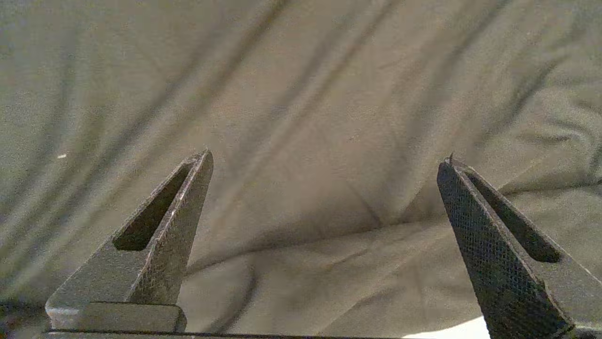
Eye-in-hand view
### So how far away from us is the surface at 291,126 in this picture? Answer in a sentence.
The surface at 291,126 appears at a camera distance of 7.9 in.

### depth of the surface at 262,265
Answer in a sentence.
In camera coordinates, the surface at 262,265 has a depth of 8.4 in.

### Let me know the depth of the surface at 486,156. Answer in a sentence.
Along the camera's viewing axis, the surface at 486,156 is 9.1 in out.

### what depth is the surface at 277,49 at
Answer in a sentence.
From the viewpoint of this photo, the surface at 277,49 is 7.6 in away.

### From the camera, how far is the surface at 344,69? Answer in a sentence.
As far as I can tell, the surface at 344,69 is 8.1 in from the camera.

